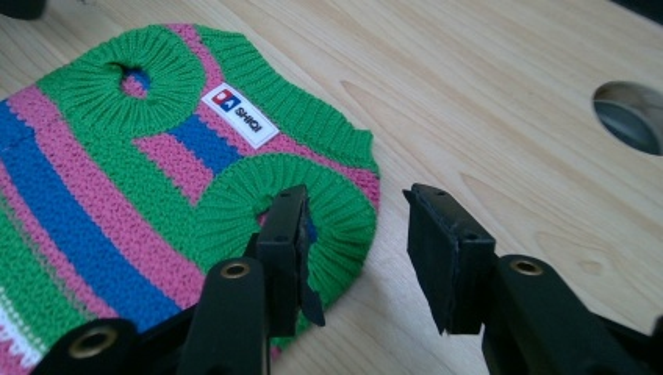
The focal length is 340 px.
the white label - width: 1.3 centimetres
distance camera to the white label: 15.7 centimetres
